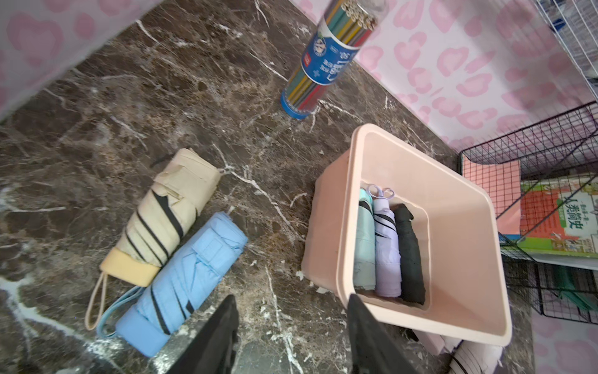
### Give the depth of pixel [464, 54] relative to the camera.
18 inches

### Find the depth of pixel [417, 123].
23 inches

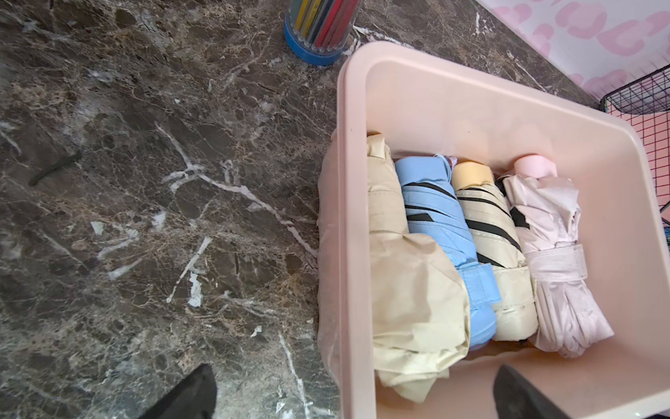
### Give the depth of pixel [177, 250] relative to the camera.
10 inches

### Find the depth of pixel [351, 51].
13 inches

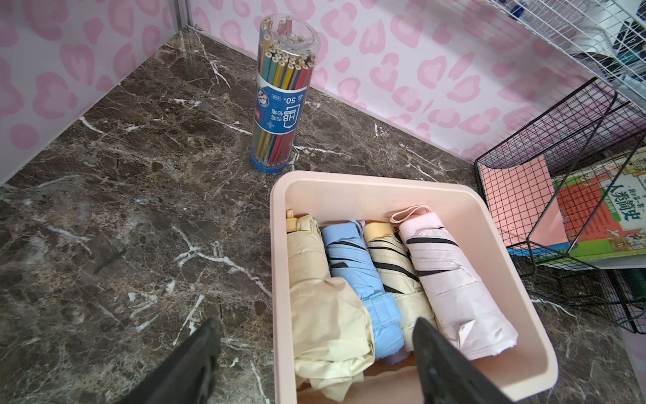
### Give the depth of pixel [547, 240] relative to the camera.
18 inches

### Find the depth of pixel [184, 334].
11 inches

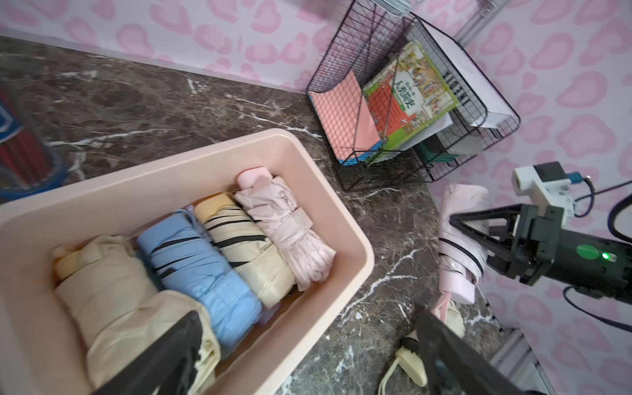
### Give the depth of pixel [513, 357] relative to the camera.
21 inches

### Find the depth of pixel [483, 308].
23 inches

